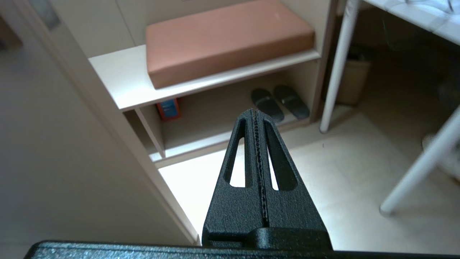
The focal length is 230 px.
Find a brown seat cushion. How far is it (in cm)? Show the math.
Position in the image: (205, 43)
Endpoints: (147, 58), (301, 18)
Apparent size = √((301 - 147)² + (58 - 18)²) = 159 px
True size ≈ 67.5 cm
Depth = focal length × true size / apparent size = 230 × 67.5 / 159 = 97.6 cm
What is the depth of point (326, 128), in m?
1.213
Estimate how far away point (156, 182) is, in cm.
59.8
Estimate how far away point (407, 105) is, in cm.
128.2
